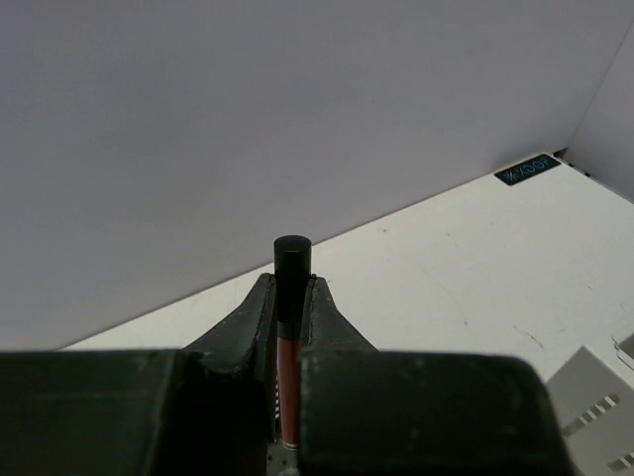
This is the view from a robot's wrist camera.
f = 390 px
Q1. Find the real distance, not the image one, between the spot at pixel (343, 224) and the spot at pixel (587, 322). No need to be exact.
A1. 0.29 meters

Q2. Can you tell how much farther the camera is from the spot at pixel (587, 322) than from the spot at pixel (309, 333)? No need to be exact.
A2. 0.32 meters

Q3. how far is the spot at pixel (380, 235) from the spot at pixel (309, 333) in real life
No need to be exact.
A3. 0.43 meters

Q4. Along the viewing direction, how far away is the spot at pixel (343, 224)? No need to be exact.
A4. 0.50 meters

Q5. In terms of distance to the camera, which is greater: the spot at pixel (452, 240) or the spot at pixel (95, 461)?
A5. the spot at pixel (452, 240)

